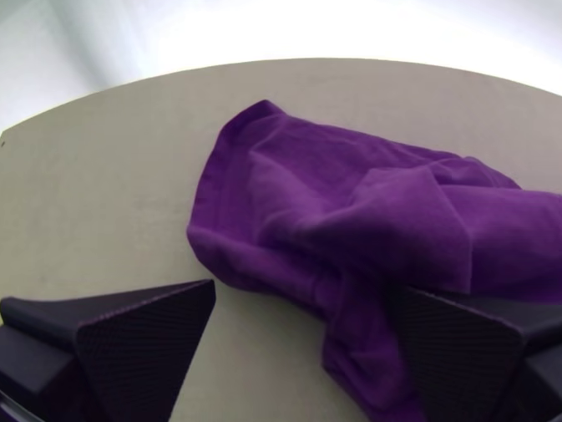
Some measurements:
which is deeper the surface at (337,27) or the surface at (339,318) The surface at (337,27).
If I'm looking through this camera, how far away is the surface at (292,153)? 166 mm.
Tell me how far into the scene the surface at (239,137) sits, measured from the camera. 182 mm.
Depth of the surface at (389,301) from the viewer? 98 mm.
